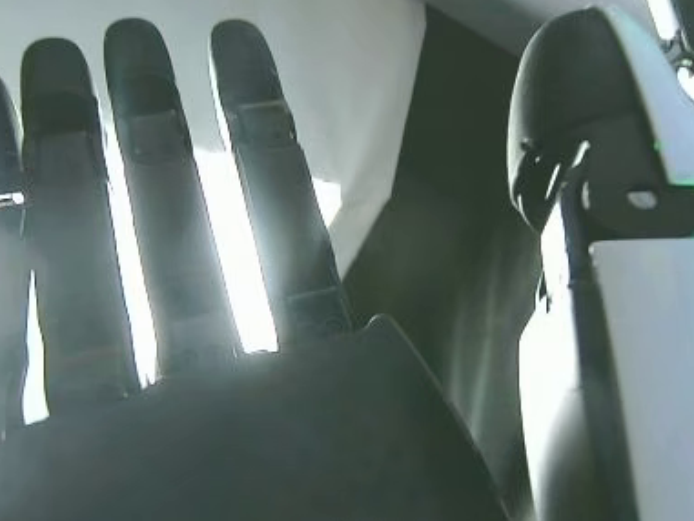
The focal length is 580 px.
The camera sees the spot at pixel (x=64, y=11) at a depth of 42 cm.
The camera sees the spot at pixel (x=445, y=108) at a depth of 77 cm.
The camera sees the spot at pixel (x=239, y=2) at a depth of 52 cm.
